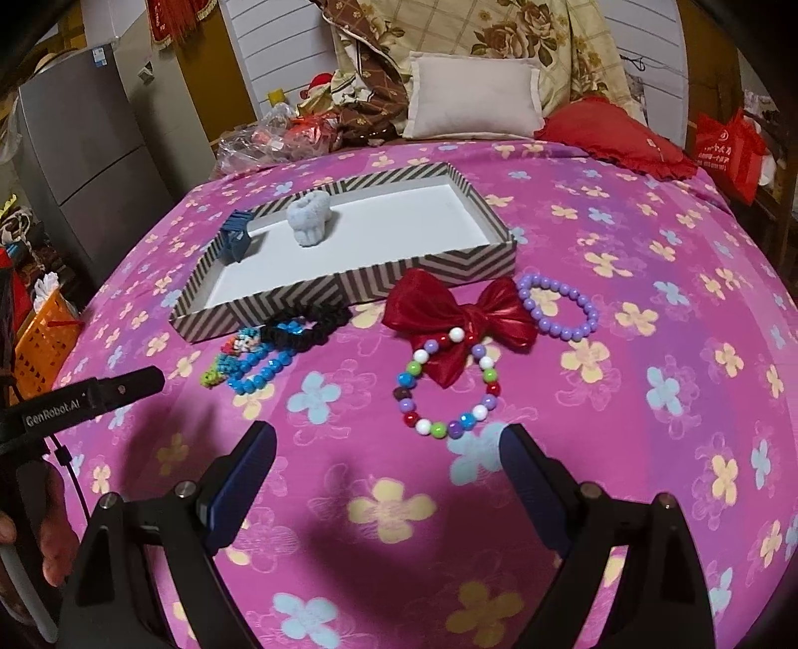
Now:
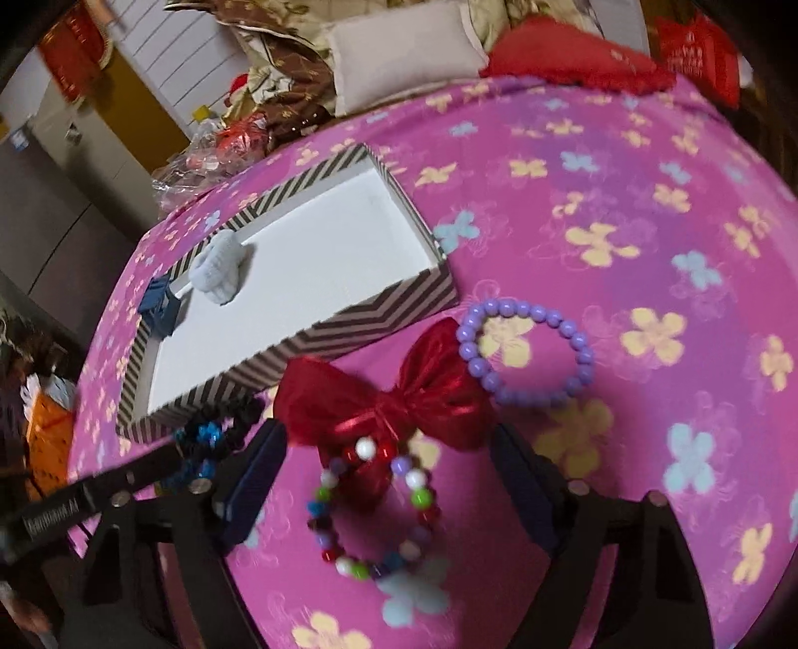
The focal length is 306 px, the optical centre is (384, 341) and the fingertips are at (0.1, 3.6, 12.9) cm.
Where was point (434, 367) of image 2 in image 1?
[502, 299]
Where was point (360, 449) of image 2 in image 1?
[453, 334]
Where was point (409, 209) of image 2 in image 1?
[486, 211]
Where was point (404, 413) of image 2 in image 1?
[485, 319]
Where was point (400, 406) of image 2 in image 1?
[483, 314]
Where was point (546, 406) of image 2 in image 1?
[568, 338]
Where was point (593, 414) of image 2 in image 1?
[597, 349]
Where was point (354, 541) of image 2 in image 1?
[431, 408]
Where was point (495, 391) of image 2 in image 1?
[539, 320]
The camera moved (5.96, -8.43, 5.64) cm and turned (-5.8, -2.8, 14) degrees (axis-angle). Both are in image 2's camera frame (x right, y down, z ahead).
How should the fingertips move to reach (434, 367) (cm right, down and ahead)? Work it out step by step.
Same point in image 1: (502, 299)
Lens distortion: small
With the camera's turn undone = (502, 299) rotated by (5.8, 2.8, -14) degrees = (504, 235)
Parallax in y = 235 − 367 = -132 px
Pixels from centre = 235 − 341 = -106 px
Depth = (focal length × move down − pixels from centre × move ahead) / parallax = (306 × (-8.43) − (-106) × 5.64) / (-132) = (-2579.58 − (-597.84)) / (-132) = -1981.74 / (-132) = 15.0 cm
Right of the camera = (x − centre x) × depth / focal length = (434 − 384) × 15.0 / 306 = 2.5 cm
Down from the camera = (y − centre y) × depth / focal length = (367 − 341) × 15.0 / 306 = 1.3 cm
Offset = (right, down, depth) − fingertips = (2.5, 1.3, 15.0) − (0.1, 3.6, 12.9) = (2.4, -2.3, 2.1) cm
Would the fingertips close on that exact spot? no
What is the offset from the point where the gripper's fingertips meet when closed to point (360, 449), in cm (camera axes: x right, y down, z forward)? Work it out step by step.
Same point in image 1: (453, 334)
Lens distortion: small
With the camera's turn undone = (453, 334) rotated by (5.8, 2.8, -14) degrees = (462, 284)
Parallax in y = 284 − 449 = -165 px
Pixels from centre = 284 − 341 = -57 px
Depth = (focal length × move down − pixels from centre × move ahead) / parallax = (306 × (-8.43) − (-57) × 5.64) / (-165) = (-2579.58 − (-321.48)) / (-165) = -2258.1 / (-165) = 13.7 cm
Right of the camera ≈ -1.2 cm
Down from the camera ≈ 5.1 cm
Offset = (right, down, depth) − fingertips = (-1.2, 5.1, 13.7) − (0.1, 3.6, 12.9) = (-1.3, 1.5, 0.8) cm
Would the fingertips close on that exact spot? maybe
